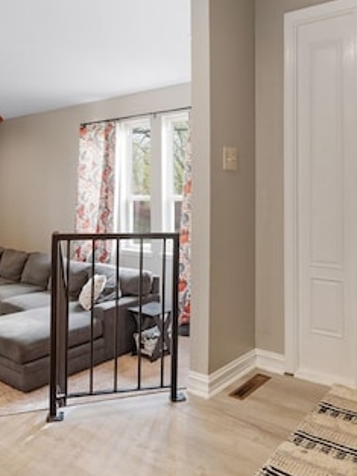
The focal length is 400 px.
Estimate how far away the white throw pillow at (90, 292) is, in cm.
411.3
